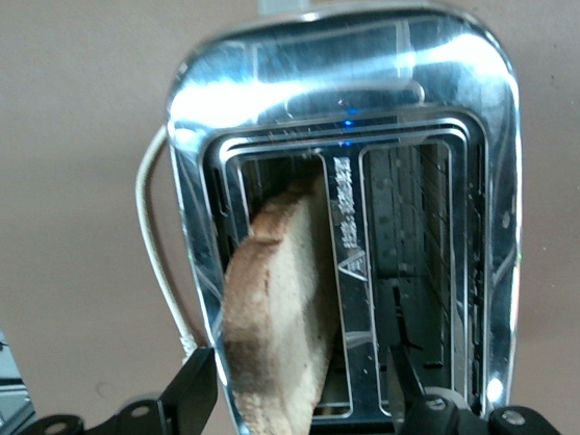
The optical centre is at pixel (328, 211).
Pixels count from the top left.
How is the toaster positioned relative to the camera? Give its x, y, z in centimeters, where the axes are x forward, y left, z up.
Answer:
(15.5, -2.5, 4.4)
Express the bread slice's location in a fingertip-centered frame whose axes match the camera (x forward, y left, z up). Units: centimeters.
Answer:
(-0.4, 0.9, 2.7)
